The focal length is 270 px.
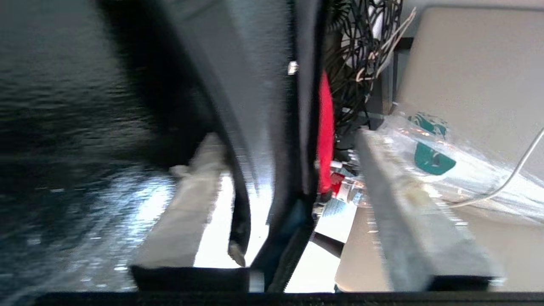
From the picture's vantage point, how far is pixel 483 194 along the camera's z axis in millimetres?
490

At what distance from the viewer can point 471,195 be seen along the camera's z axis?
50.0cm

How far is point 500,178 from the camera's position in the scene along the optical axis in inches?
18.95

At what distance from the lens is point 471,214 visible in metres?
0.573

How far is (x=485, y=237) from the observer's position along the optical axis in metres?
0.554

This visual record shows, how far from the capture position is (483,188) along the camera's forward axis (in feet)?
1.590

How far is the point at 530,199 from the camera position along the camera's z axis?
1.616 ft
